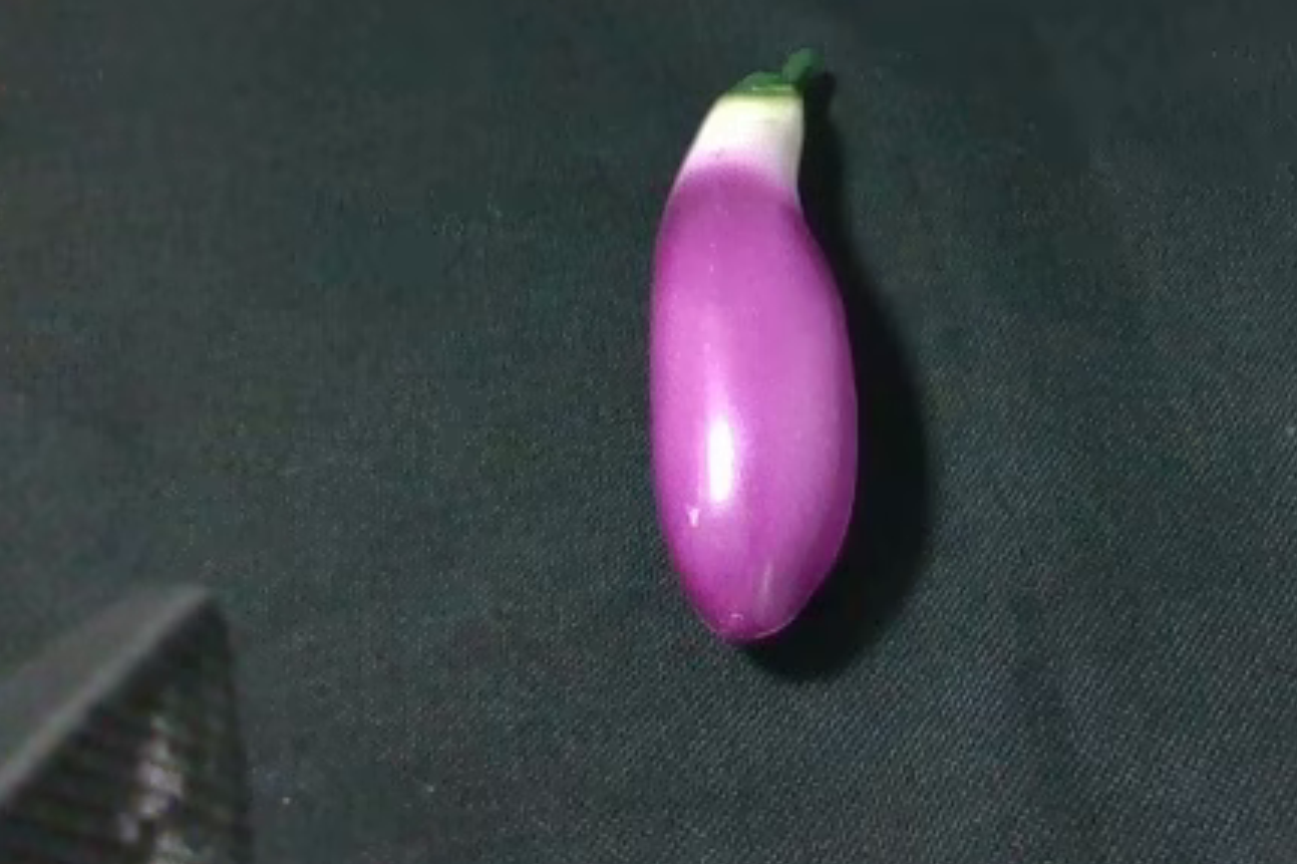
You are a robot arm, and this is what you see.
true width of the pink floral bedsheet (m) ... Not found.
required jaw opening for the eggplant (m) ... 0.05
